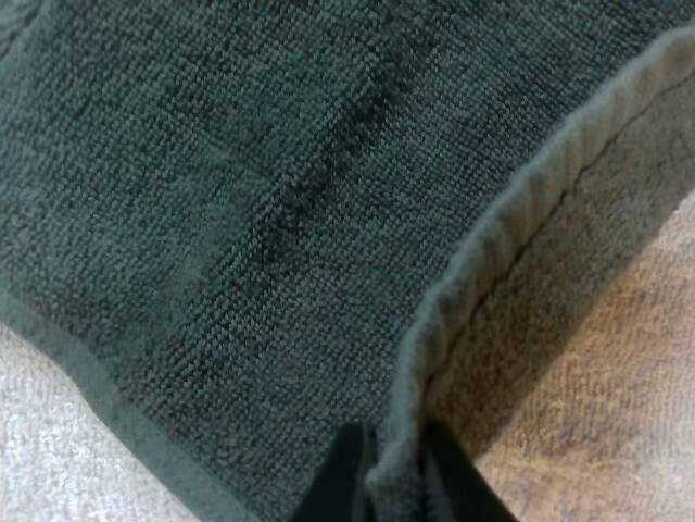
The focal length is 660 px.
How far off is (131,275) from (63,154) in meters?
0.03

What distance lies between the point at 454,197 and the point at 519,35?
44 millimetres

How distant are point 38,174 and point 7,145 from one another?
0.02 meters

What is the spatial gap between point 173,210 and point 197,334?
29mm

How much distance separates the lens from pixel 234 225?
149 mm

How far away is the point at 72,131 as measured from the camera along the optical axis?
0.15 meters

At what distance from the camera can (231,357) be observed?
0.15 metres

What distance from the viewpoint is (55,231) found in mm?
156

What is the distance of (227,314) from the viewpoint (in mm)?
153

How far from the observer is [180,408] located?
0.15 m

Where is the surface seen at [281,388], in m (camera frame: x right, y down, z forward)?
(-0.017, 0.027, 0.153)

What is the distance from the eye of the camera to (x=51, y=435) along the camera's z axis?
170 millimetres

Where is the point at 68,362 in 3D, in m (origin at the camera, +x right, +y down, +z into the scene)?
(-0.068, 0.022, 0.159)

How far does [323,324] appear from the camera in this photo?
0.15m

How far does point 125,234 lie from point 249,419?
5.2cm

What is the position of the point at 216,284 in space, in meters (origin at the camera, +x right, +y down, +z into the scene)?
(-0.032, 0.003, 0.152)

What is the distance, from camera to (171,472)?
156 mm
